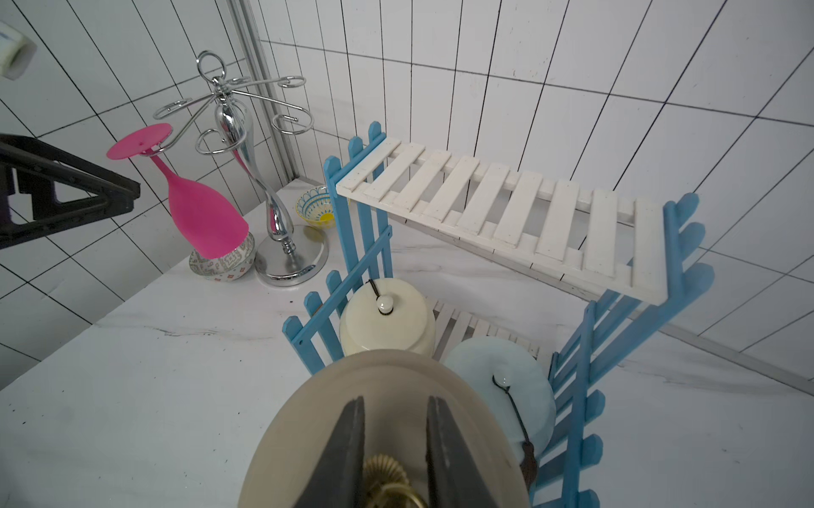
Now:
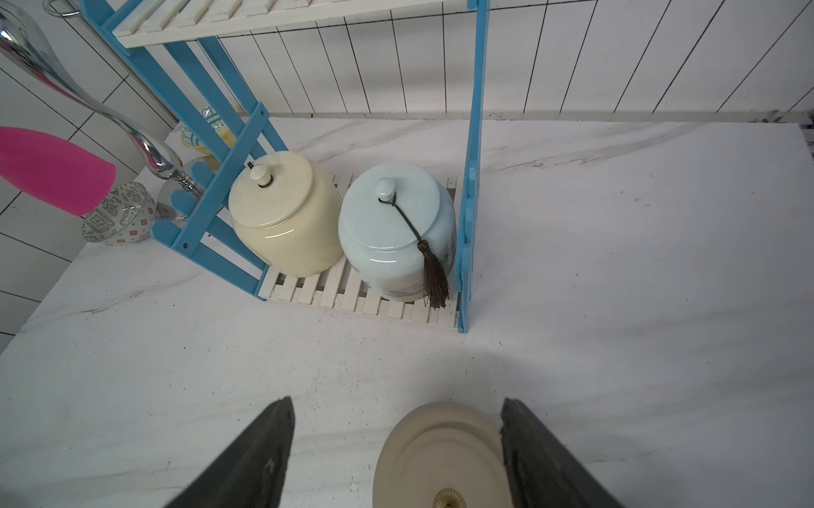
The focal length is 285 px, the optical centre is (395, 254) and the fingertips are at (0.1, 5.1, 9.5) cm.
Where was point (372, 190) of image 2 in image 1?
[488, 367]
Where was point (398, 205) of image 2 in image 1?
[511, 394]
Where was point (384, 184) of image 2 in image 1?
[503, 369]
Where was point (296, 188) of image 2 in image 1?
[411, 327]
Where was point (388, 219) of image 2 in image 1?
[499, 403]
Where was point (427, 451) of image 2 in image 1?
out of view
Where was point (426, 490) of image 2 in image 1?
out of view
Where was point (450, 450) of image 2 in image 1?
out of view
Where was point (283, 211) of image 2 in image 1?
[396, 345]
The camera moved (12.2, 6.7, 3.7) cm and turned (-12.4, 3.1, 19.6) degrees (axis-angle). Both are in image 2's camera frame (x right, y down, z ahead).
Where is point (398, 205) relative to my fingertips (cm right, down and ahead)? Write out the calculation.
In image 1: (511, 394)
Lens distortion: small
Without the rotation = (511, 394) rotated by (12.4, -3.1, -19.6) degrees = (514, 283)
Disparity in x = 514 - 398 = 116 px
Pixels from centre = 514 - 395 = 119 px
Depth = (focal length * move right - pixels from centre * move ahead) / disparity = (285 * 12.2 - 119 * 3.7) / 116 = (3477 - 440.3) / 116 = 3036.7 / 116 = 26.2 cm
Right of the camera: about 0.2 cm
Down from the camera: about -4.2 cm
Offset = (right, down, depth) - fingertips = (0.2, -4.2, 26.2) - (0.1, 5.1, 9.5) = (0.1, -9.3, 16.7) cm
Between the fingers? no
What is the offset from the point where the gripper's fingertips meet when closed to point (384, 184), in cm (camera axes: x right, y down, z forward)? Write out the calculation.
In image 1: (503, 369)
Lens distortion: small
Without the rotation = (503, 369) rotated by (12.4, -3.1, -19.6) degrees = (501, 265)
Disparity in x = 501 - 384 = 117 px
Pixels from centre = 501 - 395 = 106 px
Depth = (focal length * move right - pixels from centre * move ahead) / disparity = (285 * 12.2 - 106 * 3.7) / 117 = (3477 - 392.2) / 117 = 3084.8 / 117 = 26.4 cm
Right of the camera: about -1.1 cm
Down from the camera: about -6.1 cm
Offset = (right, down, depth) - fingertips = (-1.1, -6.1, 26.4) - (0.1, 5.1, 9.5) = (-1.2, -11.2, 16.9) cm
Between the fingers? no
